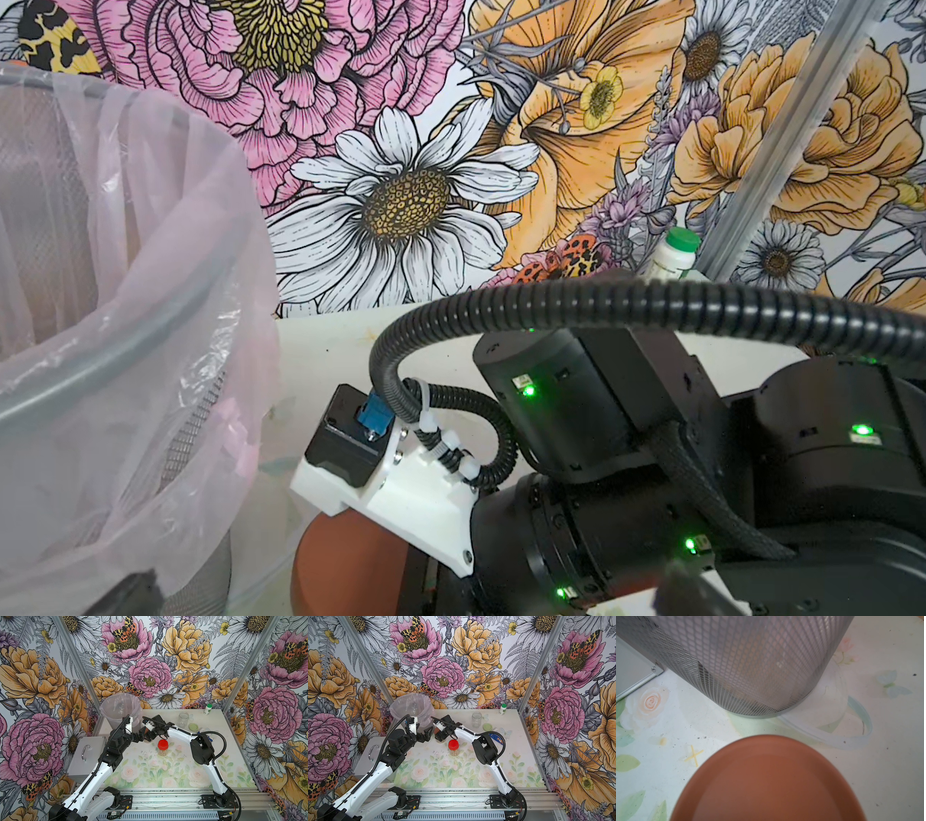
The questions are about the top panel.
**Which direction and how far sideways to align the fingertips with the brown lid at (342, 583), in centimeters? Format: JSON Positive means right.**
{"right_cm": -3.8}

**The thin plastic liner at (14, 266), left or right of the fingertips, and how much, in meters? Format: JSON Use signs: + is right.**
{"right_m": -0.184}

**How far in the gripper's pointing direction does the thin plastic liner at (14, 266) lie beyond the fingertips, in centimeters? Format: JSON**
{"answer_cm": 15.8}

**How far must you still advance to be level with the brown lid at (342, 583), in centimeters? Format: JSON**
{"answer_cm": 11.4}

